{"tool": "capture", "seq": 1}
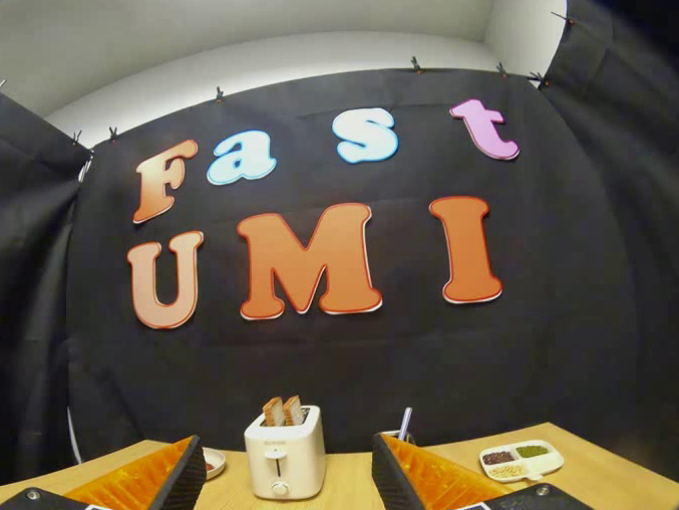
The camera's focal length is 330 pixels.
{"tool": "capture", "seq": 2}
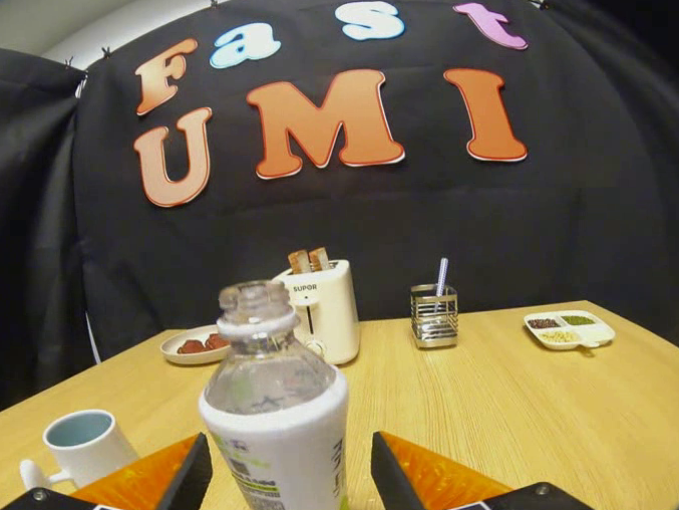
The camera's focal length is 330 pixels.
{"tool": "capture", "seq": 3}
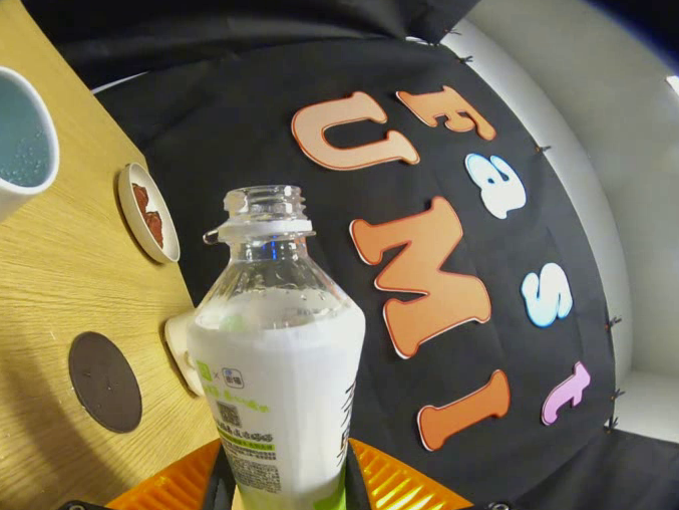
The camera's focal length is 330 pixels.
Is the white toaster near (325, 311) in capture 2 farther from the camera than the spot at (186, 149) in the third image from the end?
No.
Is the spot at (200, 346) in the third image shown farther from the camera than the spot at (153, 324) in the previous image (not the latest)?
No.
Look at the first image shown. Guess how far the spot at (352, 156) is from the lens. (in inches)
35.7 inches.
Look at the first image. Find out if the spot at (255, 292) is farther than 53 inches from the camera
No.
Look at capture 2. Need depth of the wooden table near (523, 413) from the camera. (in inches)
10.5 inches.
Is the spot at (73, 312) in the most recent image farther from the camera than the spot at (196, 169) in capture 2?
No.
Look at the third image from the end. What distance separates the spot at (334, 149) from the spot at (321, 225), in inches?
11.5 inches.
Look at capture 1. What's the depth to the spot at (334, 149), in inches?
36.5 inches.
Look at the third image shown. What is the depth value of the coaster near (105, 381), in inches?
7.2 inches.
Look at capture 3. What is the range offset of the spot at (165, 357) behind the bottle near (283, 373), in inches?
9.6 inches.
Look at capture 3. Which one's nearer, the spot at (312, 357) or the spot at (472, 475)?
The spot at (312, 357).
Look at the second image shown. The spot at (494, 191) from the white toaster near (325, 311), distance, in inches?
19.4 inches.
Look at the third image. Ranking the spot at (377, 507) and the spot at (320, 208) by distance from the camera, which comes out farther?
The spot at (320, 208).
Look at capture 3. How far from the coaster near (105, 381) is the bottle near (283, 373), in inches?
8.0 inches.
